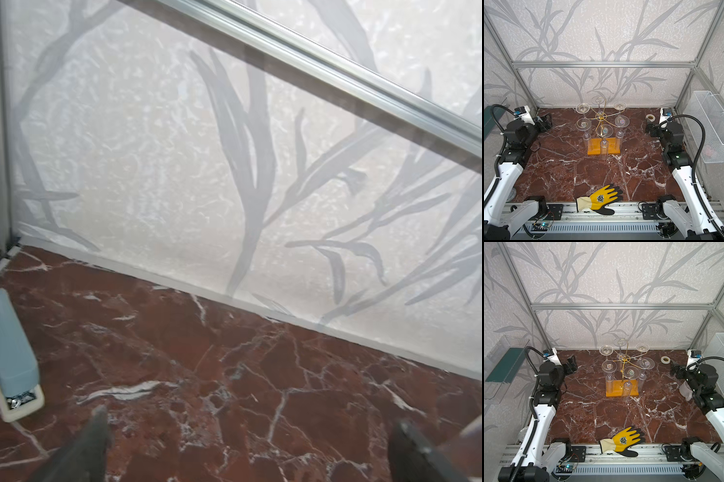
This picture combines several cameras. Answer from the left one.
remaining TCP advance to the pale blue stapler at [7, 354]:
201 millimetres.
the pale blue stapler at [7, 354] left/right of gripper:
Left.
